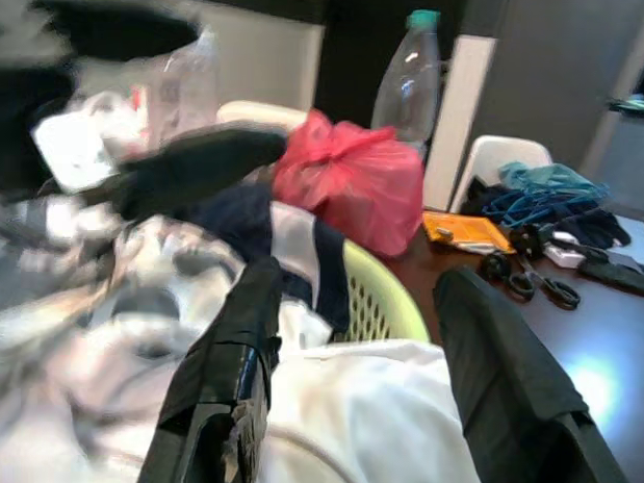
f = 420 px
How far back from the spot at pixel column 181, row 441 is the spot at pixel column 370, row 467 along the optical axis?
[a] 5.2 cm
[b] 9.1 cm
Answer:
a
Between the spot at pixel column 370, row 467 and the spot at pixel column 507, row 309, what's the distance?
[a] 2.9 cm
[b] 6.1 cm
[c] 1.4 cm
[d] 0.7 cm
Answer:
b
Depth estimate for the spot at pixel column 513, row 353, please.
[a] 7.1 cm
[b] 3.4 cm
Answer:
a
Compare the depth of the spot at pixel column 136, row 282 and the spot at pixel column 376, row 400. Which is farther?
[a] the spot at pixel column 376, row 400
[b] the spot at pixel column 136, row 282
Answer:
b
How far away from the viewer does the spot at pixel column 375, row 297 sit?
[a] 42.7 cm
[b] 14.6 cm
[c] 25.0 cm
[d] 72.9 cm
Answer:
c
